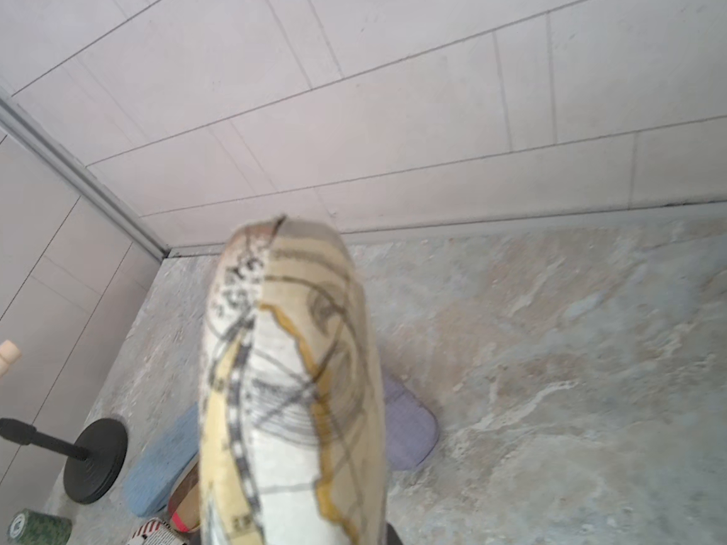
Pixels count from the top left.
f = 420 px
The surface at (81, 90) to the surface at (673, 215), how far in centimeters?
Just about 67.0 centimeters.
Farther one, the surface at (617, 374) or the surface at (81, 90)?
The surface at (81, 90) is further.
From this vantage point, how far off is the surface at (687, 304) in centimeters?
It's 40.6 centimeters away.
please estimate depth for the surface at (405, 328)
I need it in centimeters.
About 49.5 centimeters.
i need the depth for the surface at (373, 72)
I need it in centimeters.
Somewhere near 41.7 centimeters.
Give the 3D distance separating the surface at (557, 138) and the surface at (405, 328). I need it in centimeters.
Somewhere around 22.4 centimeters.
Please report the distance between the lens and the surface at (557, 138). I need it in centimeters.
The depth is 44.1 centimeters.
